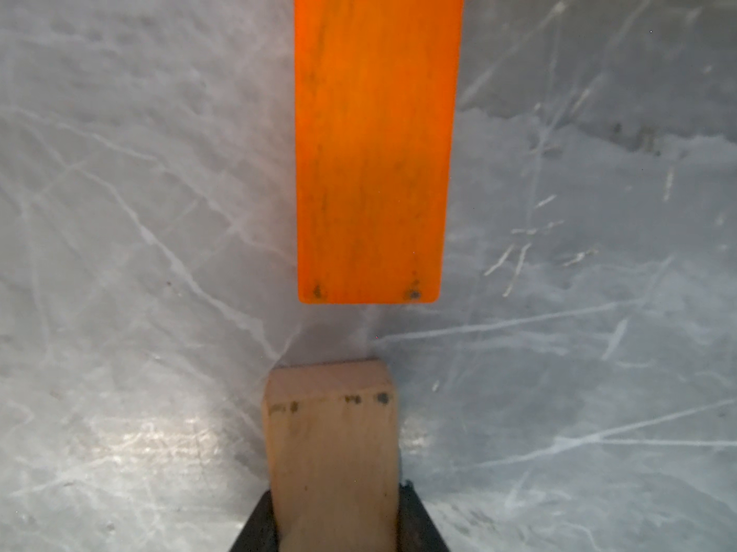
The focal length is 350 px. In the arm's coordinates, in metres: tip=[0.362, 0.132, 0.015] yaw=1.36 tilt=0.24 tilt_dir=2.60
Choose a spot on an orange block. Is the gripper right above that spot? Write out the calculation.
Orange block: at (373, 152)
Going straight down, the gripper lands at: (342, 508)
Error right in the picture ≈ 0.005 m
Error up in the picture ≈ 0.083 m
Picture right, in the arm's axes = (cos(yaw), sin(yaw)) = (cos(1.36), sin(1.36)) = (0.209, 0.978)
Picture up, in the arm's axes = (-sin(yaw), cos(yaw)) = (-0.978, 0.209)
Move = error right × picture right + error up × picture up = 0.005 × (0.209, 0.978) + 0.083 × (-0.978, 0.209) = (-0.080, 0.022) m
Goal = tip + move = (0.362, 0.132) + (-0.080, 0.022) = (0.282, 0.154) m
Distance to move = √((-0.080)² + 0.022²) = 0.083 m
Lined up (within 0.02 m)? 0.083 ≥ 0.02, so no
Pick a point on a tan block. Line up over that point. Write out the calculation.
Tan block: at (333, 435)
Going straight down, the gripper lands at: (342, 508)
Error right in the picture ≈ -0.003 m
Error up in the picture ≈ 0.029 m
Picture right, in the arm's axes = (cos(yaw), sin(yaw)) = (cos(1.36), sin(1.36)) = (0.209, 0.978)
Picture up, in the arm's axes = (-sin(yaw), cos(yaw)) = (-0.978, 0.209)
Move = error right × picture right + error up × picture up = -0.003 × (0.209, 0.978) + 0.029 × (-0.978, 0.209) = (-0.029, 0.003) m
Goal = tip + move = (0.362, 0.132) + (-0.029, 0.003) = (0.333, 0.135) m
Distance to move = √((-0.029)² + 0.003²) = 0.029 m
Lined up to begin with (within 0.02 m)? 0.029 ≥ 0.02, so no
